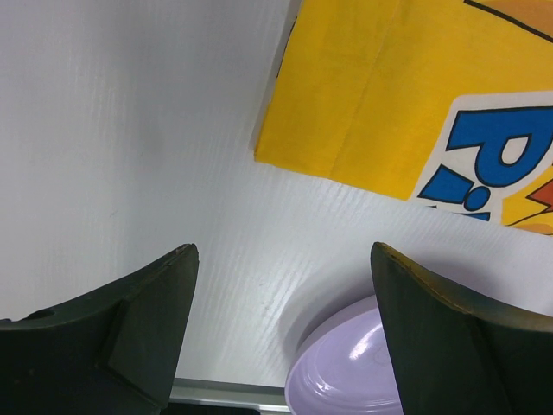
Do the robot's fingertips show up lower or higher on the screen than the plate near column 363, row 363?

In the photo, the robot's fingertips appear higher than the plate near column 363, row 363.

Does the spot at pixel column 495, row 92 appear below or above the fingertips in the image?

The spot at pixel column 495, row 92 appears above the fingertips in the image.

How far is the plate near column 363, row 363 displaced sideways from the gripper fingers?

Best guess: 2.8 inches right.

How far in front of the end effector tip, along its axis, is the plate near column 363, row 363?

Looks like 0.2 inches.

